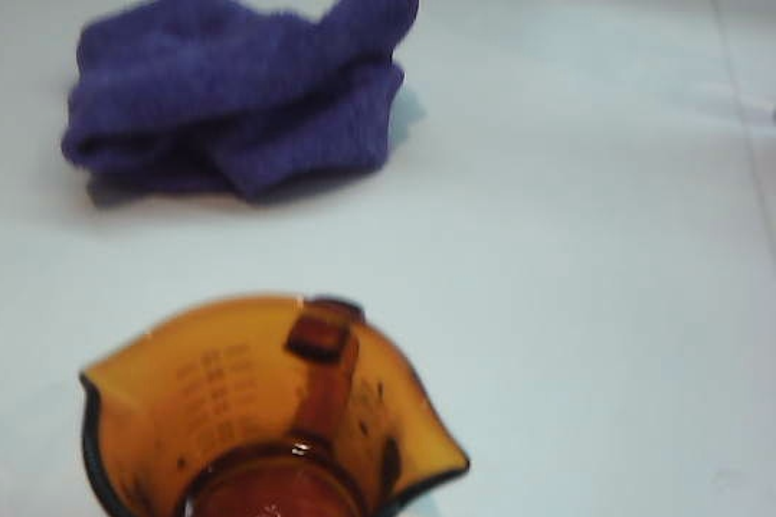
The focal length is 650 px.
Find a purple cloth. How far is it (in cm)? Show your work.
Pixel: (197, 94)
Edges: (69, 98), (392, 98)
Span in pixels = 392 − 69 = 323 px
Actual span ≈ 12.1 cm
Depth = focal length × actual span / span in pixels = 650 × 12.1 / 323 = 24.3 cm
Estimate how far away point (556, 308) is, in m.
0.219
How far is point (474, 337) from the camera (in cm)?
21.0
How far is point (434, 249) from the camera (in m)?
0.239
